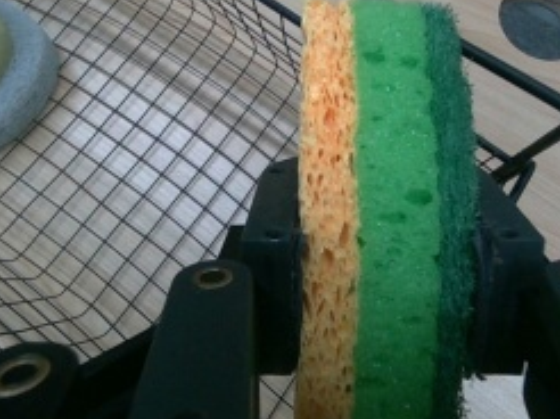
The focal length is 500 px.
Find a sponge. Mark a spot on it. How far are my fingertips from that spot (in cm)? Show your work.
Where the fingertips would meet: pixel (368, 194), depth: about 11.2 cm
Sponge: pixel (388, 174), depth: about 7.5 cm
Forward = object depth - fingertip depth = 7.5 - 11.2 = -3.7 cm
Right of the fingertips: about 0.0 cm
Down from the fingertips: about -0.5 cm
Distance = sqrt(forward^2 + right^2 + down^2) = sqrt((-3.7)^2 + 0.0^2 + (-0.5)^2) = 3.7 cm
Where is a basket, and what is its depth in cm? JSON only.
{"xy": [23, 244], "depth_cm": 22.0}
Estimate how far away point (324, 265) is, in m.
0.07
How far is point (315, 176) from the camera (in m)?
0.08
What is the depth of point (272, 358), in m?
0.08
